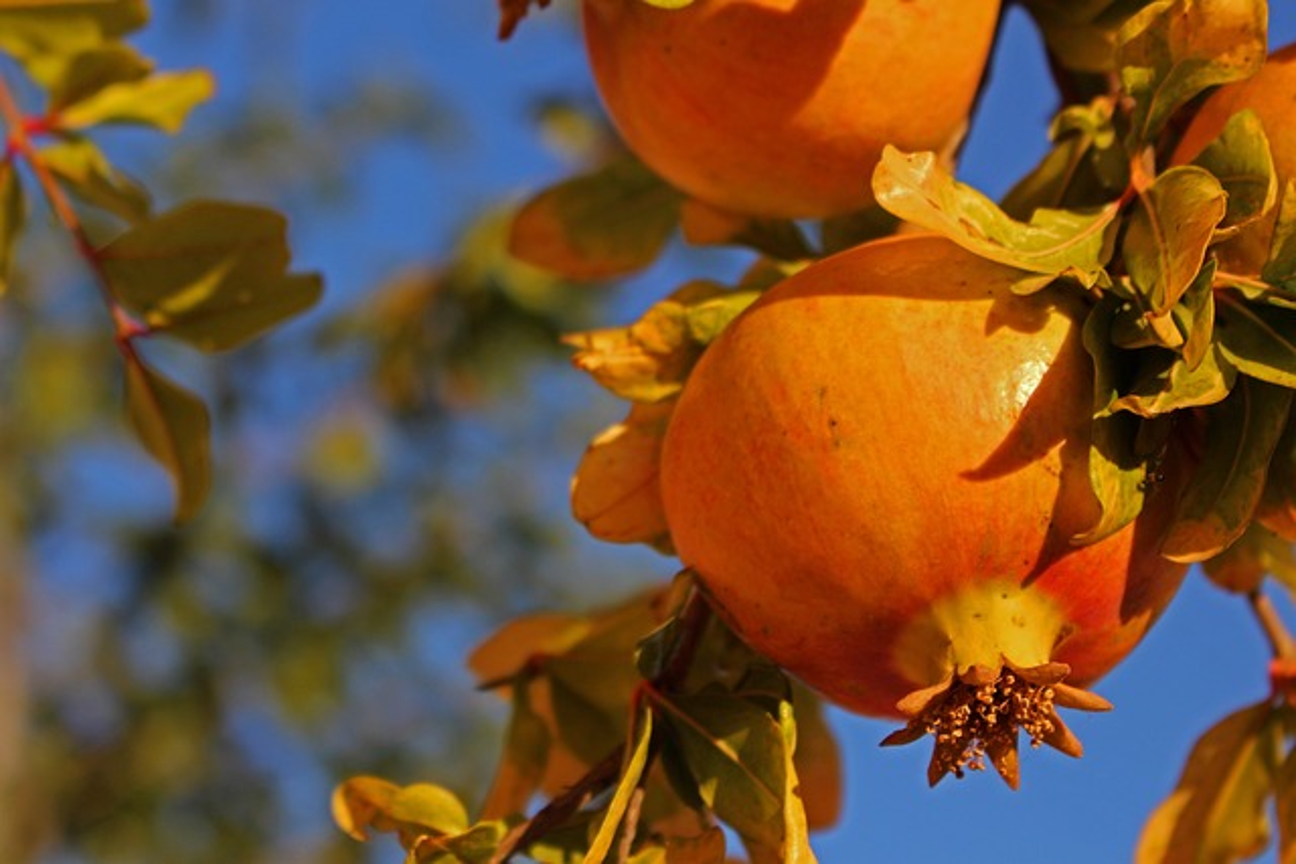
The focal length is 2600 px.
From where this photo was taken, how far away is the ripe orange pomegranate at (912, 498), in millimeters? Answer in JSON. Answer: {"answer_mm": 376}
Compare pixel (1143, 587) with the orange-tinged leaf at (209, 274): which one is closer to the camera? Answer in JSON. Answer: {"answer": "pixel (1143, 587)"}
How do pixel (199, 276) and pixel (651, 88) compare, which is closer to the camera? Answer in JSON. Answer: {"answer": "pixel (651, 88)"}
Estimate the real-world distance between the yellow leaf at (624, 480) and the orange-tinged leaf at (209, 274). Use millimeters. Answer in JSON. Answer: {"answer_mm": 119}
Tell me the distance between the ripe orange pomegranate at (912, 498) and the green leaf at (1110, 432). Use millimeters. Answer in JSON. Answer: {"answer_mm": 32}
Between pixel (199, 276) and pixel (651, 88), how far is it, in millimeters? Answer in JSON. Answer: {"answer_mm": 122}
